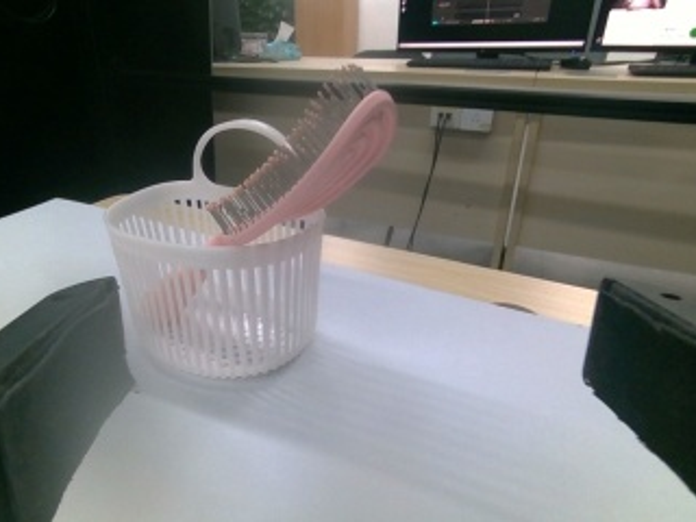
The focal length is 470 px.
Of the point at (118,188) and the point at (275,407), the more distant from the viewpoint is the point at (118,188).
The scene depth at the point at (631,42) is 4.6 ft.
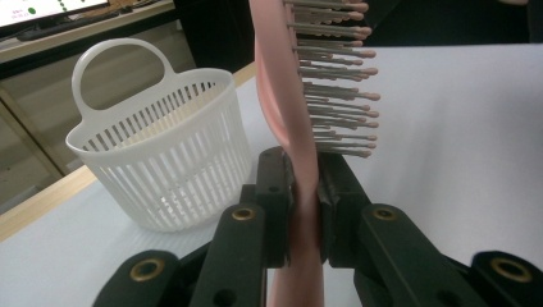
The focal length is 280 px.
Of the point at (278,79) and the point at (409,127), the more distant from the viewpoint is the point at (409,127).
The scene depth at the point at (26,195) is 3.8 ft.
